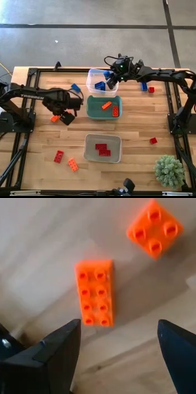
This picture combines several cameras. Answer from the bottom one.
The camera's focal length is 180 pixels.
From where this photo was taken, how far away is the long orange block near x=95, y=292 (cm)? Roughly is fine. 17 cm.
to point at the long orange block near x=95, y=292 how must the gripper move in left right and up down
In cm, please. Roughly is fine. 2 cm left, then 0 cm up.
